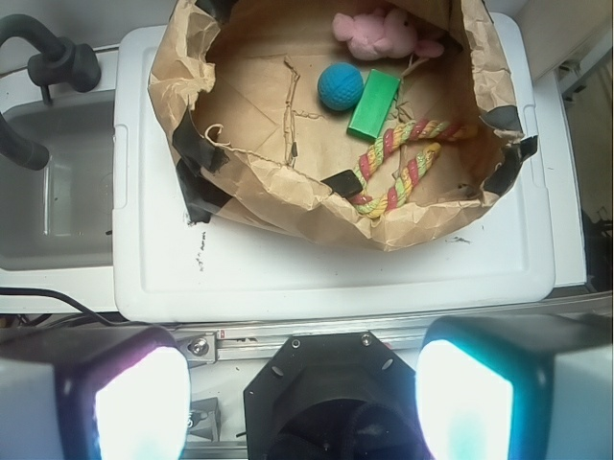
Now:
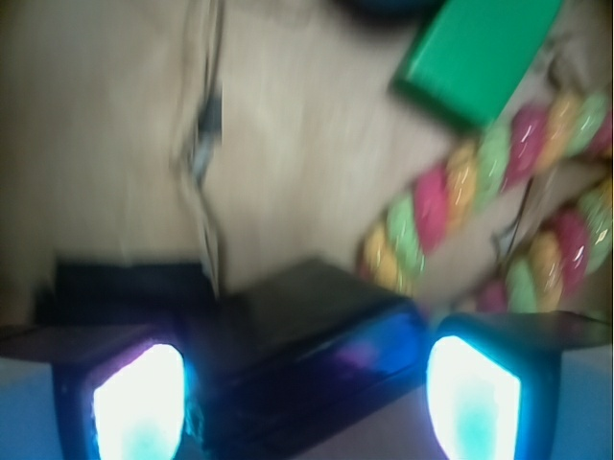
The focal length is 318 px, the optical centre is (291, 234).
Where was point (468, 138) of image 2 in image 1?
[374, 143]
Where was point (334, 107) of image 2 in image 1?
[330, 141]
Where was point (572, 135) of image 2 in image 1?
[404, 134]
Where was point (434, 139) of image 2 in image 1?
[363, 146]
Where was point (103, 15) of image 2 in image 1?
[258, 124]
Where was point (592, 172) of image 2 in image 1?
[423, 146]
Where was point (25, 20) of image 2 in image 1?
[232, 126]
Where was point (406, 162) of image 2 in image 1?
[356, 154]
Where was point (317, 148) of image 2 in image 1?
[326, 154]
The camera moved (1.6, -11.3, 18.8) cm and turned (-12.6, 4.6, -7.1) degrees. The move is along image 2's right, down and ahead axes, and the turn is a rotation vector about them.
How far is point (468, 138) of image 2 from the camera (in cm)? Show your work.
Same point in image 1: (374, 143)
Lens distortion: small
Without the rotation = (374, 143) rotated by (12.6, -4.6, 7.1) degrees = (369, 74)
Disparity in x = 369 - 468 = -99 px
Pixels from centre = 369 - 291 = 78 px
Depth = (focal length * move right - pixels from centre * move ahead) / disparity = (318 * 1.6 - 78 * 18.8) / (-99) = (508.8 - 1466.4) / (-99) = -957.6 / (-99) = 9.7 cm
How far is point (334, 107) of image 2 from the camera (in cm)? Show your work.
Same point in image 1: (330, 141)
Lens distortion: small
Without the rotation = (330, 141) rotated by (12.6, -4.6, 7.1) degrees = (323, 64)
Disparity in y = 64 - 107 = -43 px
Pixels from centre = 64 - 234 = -170 px
Depth = (focal length * move down - pixels from centre * move ahead) / disparity = (318 * (-11.3) - (-170) * 18.8) / (-43) = (-3593.4 - (-3196)) / (-43) = -397.4 / (-43) = 9.2 cm
